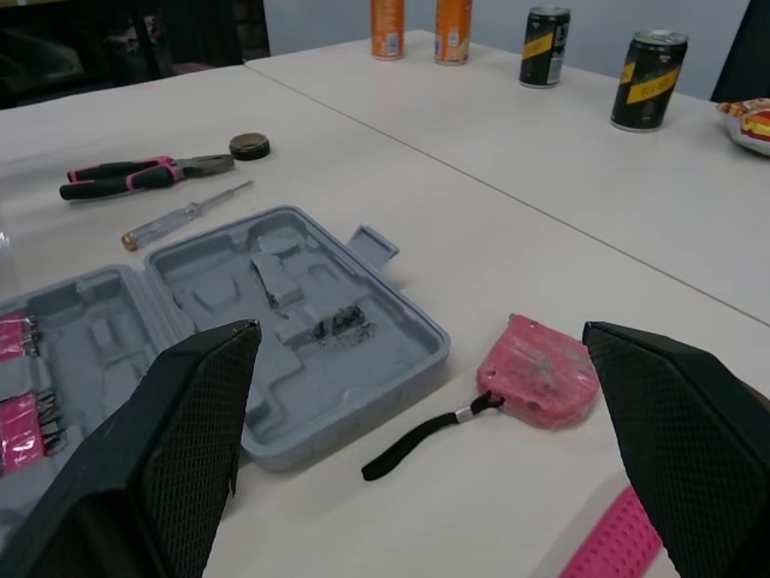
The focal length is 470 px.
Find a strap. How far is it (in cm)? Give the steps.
Location: (380, 466)
Opposite edges: (362, 473), (491, 396)
Span in pixels = sqrt((491 - 362)^2 + (473 - 396)^2) = 150 px
Physical span ≈ 7.5 cm
Depth = focal length * physical span / span in pixels = 470 * 7.5 / 150 = 23.5 cm
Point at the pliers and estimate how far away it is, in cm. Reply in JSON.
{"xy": [108, 180], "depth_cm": 43.3}
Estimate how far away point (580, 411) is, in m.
0.225
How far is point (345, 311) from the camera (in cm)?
28.2
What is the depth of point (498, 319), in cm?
28.9
